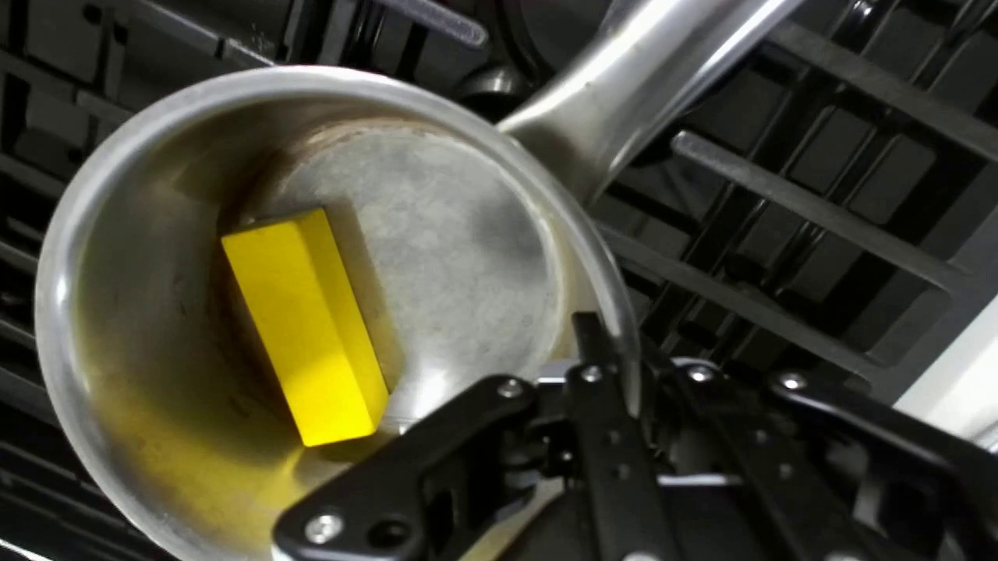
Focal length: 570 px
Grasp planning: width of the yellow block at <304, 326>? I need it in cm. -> 3.6 cm.
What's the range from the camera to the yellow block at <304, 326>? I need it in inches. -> 8.0 in.
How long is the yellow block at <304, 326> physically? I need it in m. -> 0.084 m.
